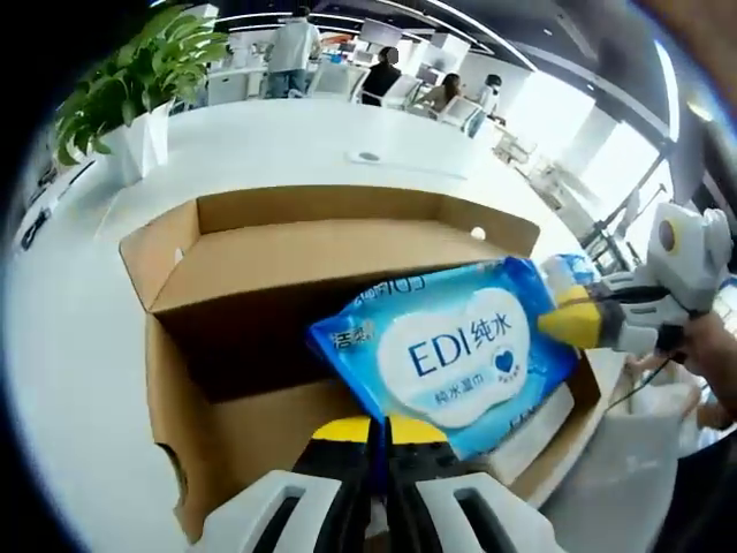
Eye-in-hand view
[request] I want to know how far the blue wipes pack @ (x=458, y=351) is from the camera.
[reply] 13.0 centimetres
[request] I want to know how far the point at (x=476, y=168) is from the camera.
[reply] 59.1 centimetres
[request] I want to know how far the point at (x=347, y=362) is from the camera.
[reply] 11.5 centimetres
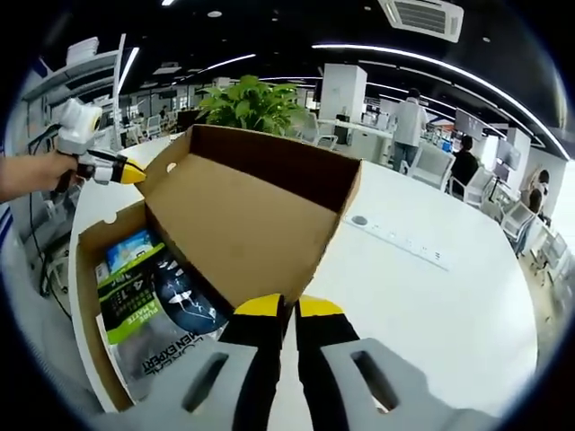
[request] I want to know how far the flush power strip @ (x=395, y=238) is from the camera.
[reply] 37.6 centimetres
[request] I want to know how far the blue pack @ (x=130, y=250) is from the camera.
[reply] 23.2 centimetres
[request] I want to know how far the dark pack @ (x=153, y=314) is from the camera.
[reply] 12.1 centimetres
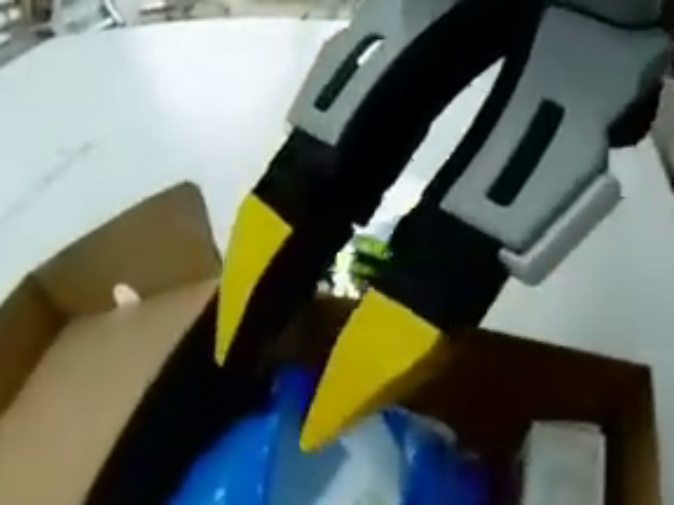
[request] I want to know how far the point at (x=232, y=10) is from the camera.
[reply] 382.5 centimetres
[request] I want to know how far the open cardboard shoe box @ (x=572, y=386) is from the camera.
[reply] 14.8 centimetres
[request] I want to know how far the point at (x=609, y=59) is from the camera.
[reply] 9.2 centimetres
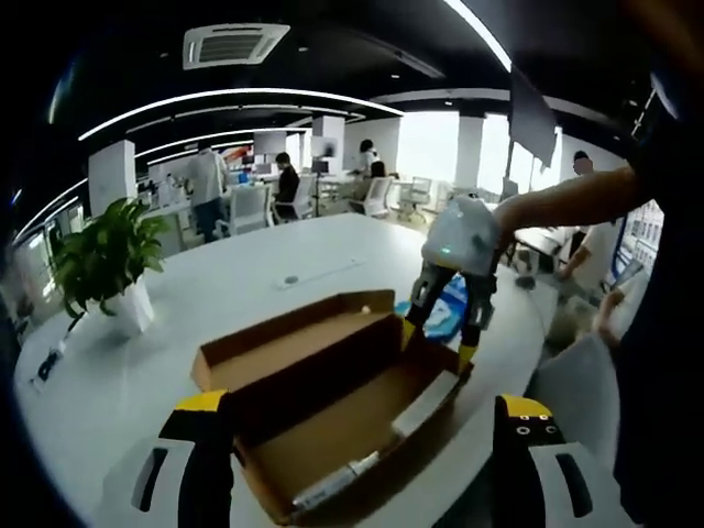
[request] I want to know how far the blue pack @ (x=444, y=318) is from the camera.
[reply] 45.2 centimetres
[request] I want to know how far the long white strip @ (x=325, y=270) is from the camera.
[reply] 68.6 centimetres
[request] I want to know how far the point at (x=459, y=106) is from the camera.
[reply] 340.5 centimetres
